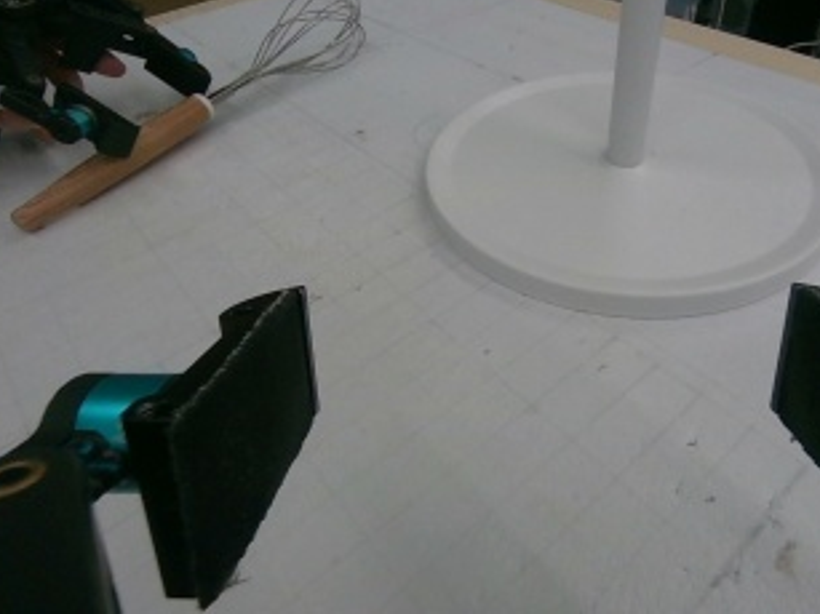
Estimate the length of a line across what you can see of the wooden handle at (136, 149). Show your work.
Physical size ≈ 12.4 cm
Endpoints: (17, 226), (210, 102)
Apparent size = √((210 − 17)² + (226 − 102)²) = 229 px
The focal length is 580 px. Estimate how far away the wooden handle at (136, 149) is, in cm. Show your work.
Distance from the camera = focal length × physical size / apparent size = 580 × 12.4 / 229 = 31.4 cm
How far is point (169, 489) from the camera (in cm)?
6.3
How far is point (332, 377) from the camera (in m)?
0.22
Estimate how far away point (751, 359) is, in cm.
21.8
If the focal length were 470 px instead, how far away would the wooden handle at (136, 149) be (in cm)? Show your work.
Distance from the camera = focal length × physical size / apparent size = 470 × 12.4 / 229 = 25.4 cm
